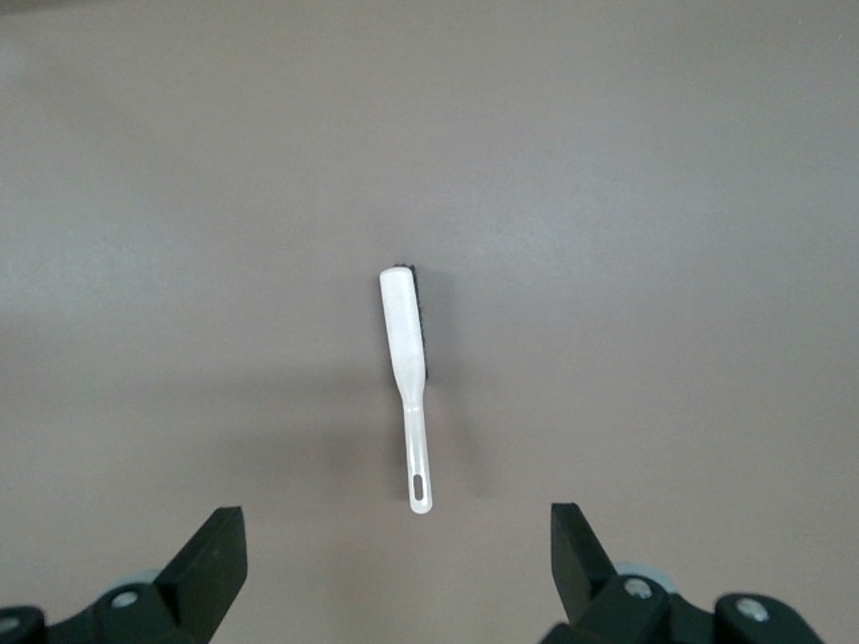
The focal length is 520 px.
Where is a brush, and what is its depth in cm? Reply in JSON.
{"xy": [407, 352], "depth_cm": 60.1}
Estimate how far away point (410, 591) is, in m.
0.66
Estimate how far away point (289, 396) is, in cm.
65.5
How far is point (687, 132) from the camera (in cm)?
60.4
